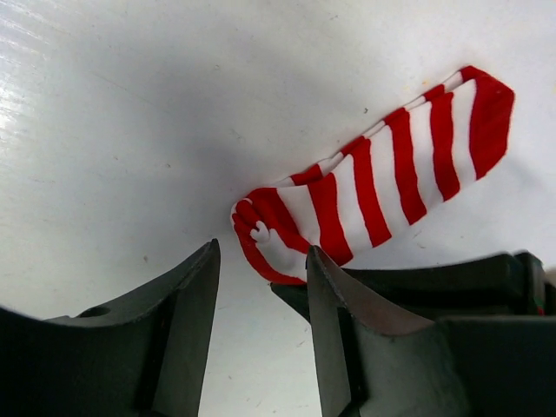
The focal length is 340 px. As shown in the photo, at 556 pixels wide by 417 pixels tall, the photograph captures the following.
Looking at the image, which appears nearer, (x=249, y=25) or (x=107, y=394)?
(x=107, y=394)

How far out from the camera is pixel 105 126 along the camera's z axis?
5.41 inches

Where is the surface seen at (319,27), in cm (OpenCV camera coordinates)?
(2.0, -8.5, 15.7)

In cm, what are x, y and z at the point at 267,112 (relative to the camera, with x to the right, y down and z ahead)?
(-0.5, -4.8, 16.5)

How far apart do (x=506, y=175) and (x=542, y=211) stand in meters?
0.104

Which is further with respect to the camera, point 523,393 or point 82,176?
point 82,176

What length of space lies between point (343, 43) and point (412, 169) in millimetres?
95

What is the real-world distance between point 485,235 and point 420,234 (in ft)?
0.308

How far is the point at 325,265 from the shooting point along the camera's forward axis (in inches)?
4.50

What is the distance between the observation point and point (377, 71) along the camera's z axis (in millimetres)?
182

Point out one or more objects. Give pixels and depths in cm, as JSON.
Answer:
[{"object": "sock", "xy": [382, 178], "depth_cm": 21.4}]

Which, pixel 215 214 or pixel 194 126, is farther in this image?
pixel 215 214

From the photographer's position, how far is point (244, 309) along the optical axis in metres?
0.221

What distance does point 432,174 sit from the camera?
227 mm

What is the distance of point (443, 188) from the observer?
235 mm

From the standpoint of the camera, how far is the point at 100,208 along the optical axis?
152 mm

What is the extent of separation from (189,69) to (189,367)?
0.114m

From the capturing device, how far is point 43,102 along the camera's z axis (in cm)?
12.5
